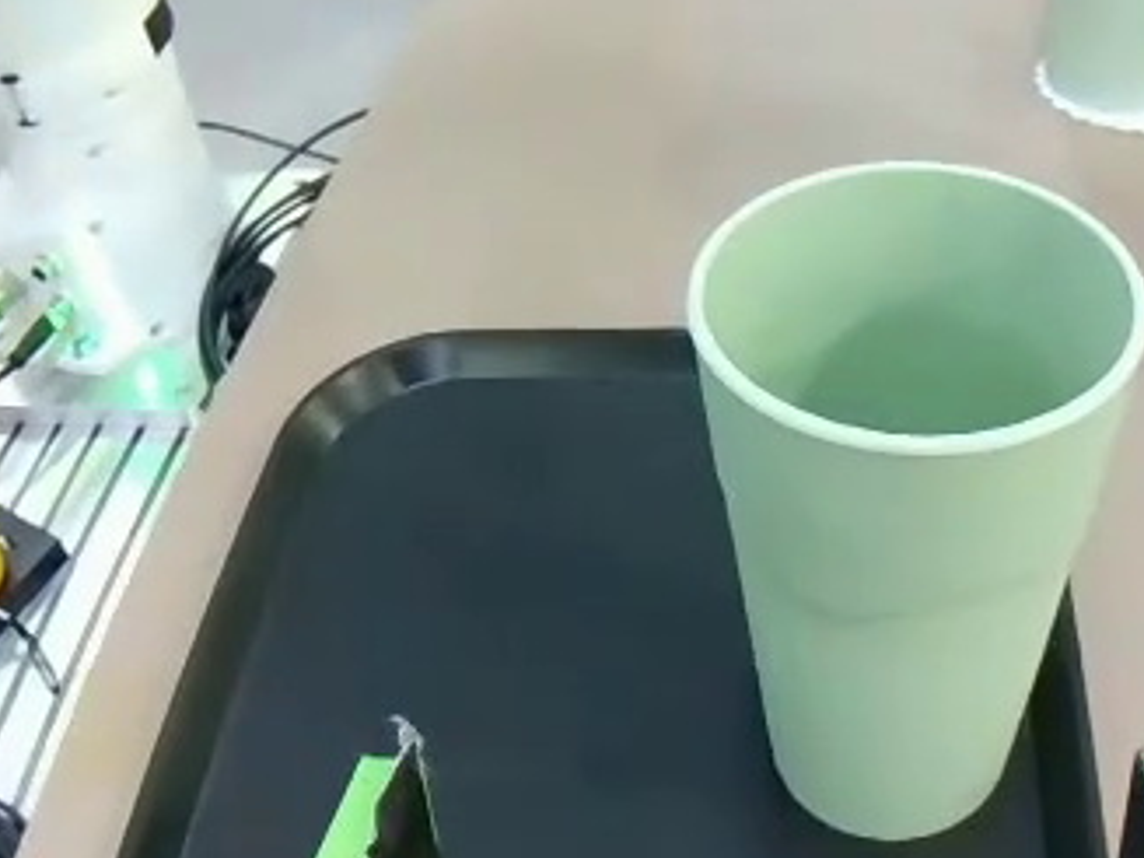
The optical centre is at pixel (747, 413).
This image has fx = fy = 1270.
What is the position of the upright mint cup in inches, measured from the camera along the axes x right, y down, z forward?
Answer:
(1.1, 0.4, 8.3)
